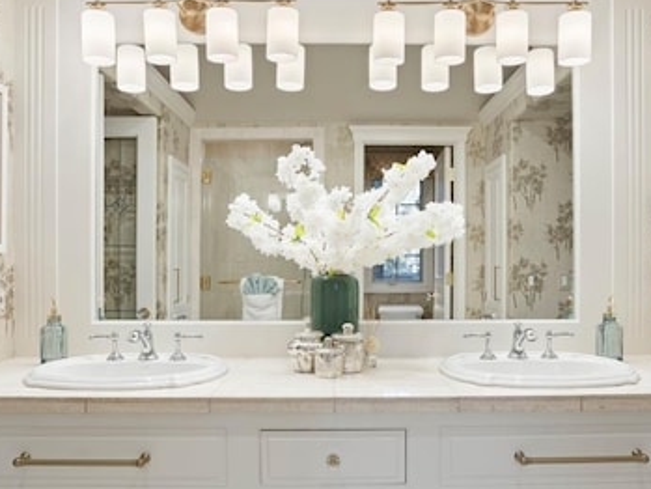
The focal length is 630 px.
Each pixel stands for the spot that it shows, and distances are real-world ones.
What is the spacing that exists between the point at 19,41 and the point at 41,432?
147 centimetres

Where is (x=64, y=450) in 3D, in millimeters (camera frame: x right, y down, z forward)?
(-694, 550, 1685)

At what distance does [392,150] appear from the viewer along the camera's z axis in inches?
92.3

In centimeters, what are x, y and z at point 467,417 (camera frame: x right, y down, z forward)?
(38, 47, 168)

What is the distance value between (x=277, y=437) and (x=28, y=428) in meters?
0.66

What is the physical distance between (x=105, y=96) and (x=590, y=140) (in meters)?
1.81

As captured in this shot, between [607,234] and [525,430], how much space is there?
100 cm

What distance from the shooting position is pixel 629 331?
7.60ft

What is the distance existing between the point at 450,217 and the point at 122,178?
4.01ft

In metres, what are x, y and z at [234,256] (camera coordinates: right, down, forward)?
(-0.34, 0.05, 2.36)

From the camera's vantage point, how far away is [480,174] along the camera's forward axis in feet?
7.63

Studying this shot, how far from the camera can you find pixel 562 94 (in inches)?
93.4

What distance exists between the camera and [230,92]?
2390mm

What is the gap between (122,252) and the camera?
2.39 m

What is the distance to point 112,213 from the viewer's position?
94.1 inches

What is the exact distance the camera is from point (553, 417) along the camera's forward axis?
5.50ft

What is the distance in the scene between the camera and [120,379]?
69.1 inches

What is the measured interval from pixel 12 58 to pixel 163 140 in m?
0.61
